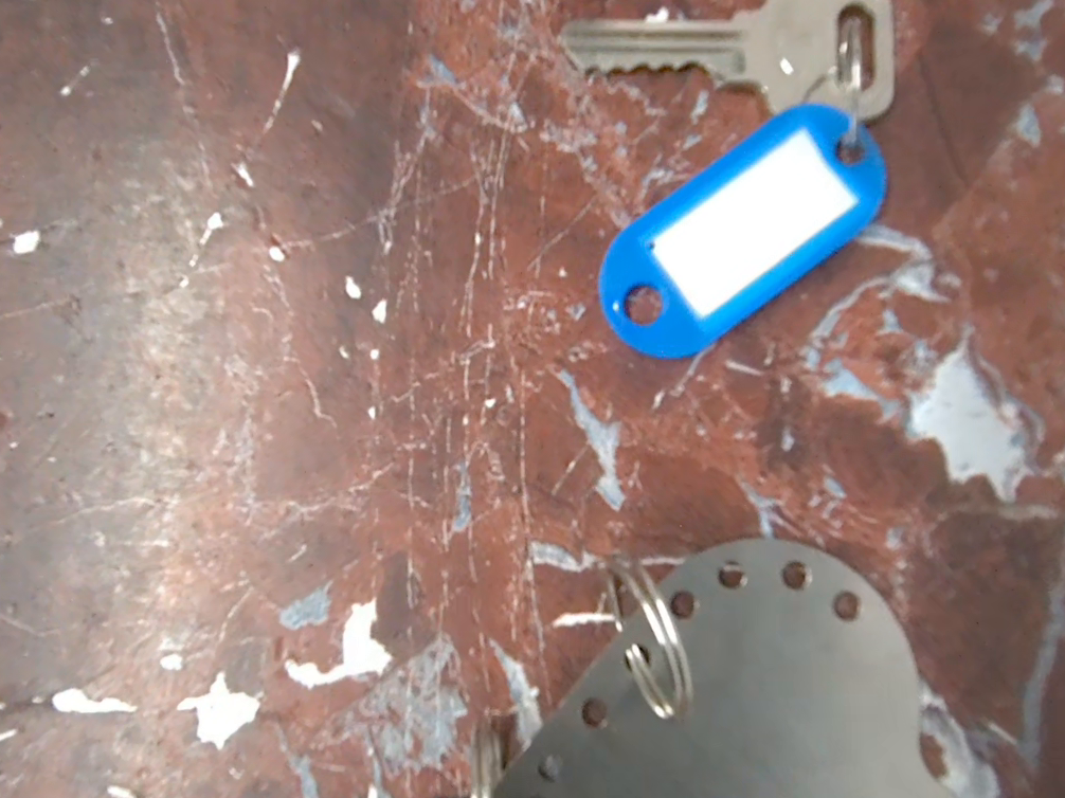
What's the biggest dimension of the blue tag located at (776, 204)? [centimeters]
4.9 centimeters

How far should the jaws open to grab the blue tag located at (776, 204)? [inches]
0.9 inches

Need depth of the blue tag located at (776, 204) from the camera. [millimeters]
113 millimeters

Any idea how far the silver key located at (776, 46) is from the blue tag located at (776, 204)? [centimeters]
2.6 centimeters

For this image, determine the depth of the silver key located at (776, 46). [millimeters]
117 millimeters

